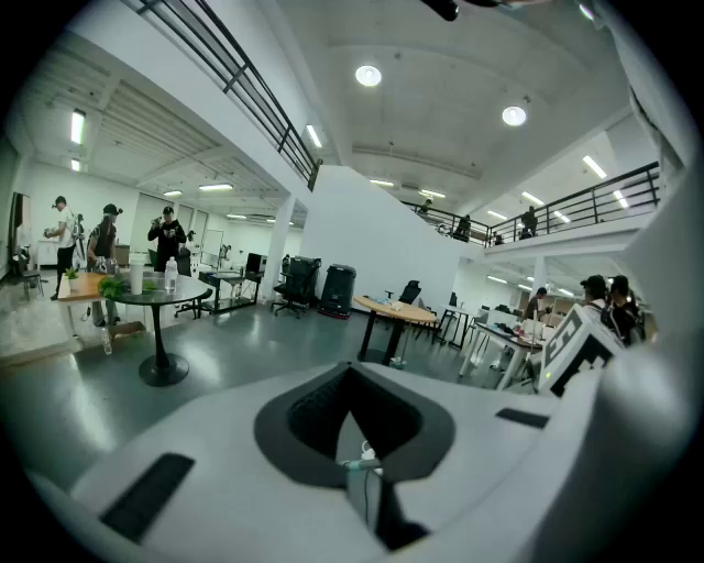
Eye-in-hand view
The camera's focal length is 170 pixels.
Depth comparison of pixel (x=231, y=385) and pixel (x=288, y=249): the farther is pixel (x=288, y=249).
The distance from the camera to pixel (x=207, y=216) is 4.32 metres.
The distance between the lens and pixel (x=414, y=196) is 5.23 metres.
In this image, the depth of pixel (x=281, y=224) is roughly 3.08 metres.
Between pixel (x=288, y=249) and pixel (x=359, y=212), the distance is 3.12 metres.
Taking depth into account, pixel (x=414, y=196) and pixel (x=281, y=254) are 4.79 metres apart.
Seen from the camera, pixel (x=281, y=254) lies at a depth of 3.21 metres.
